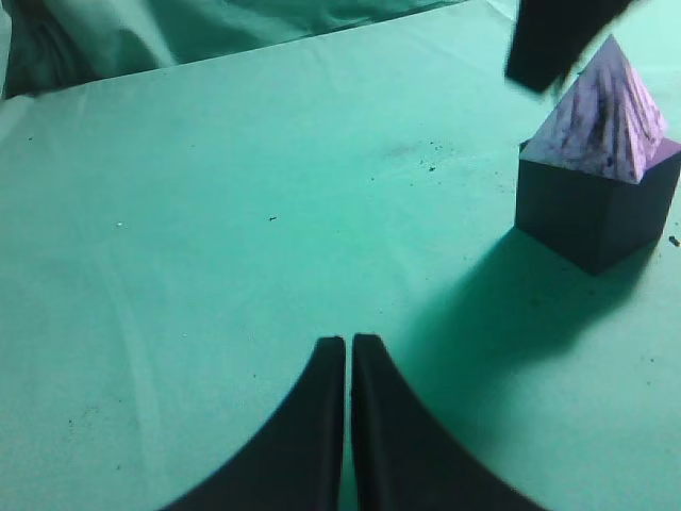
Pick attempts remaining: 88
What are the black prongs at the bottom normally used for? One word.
Gripping
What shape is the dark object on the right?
Like a cube
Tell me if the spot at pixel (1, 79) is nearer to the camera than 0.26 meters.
Nope.
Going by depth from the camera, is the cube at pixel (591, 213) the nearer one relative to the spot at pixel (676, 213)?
Yep.
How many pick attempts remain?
88 pick attempts
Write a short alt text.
A dark cube with crinkled purple material on top sits on a green surface.
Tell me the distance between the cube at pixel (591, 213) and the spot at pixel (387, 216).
0.113 meters.
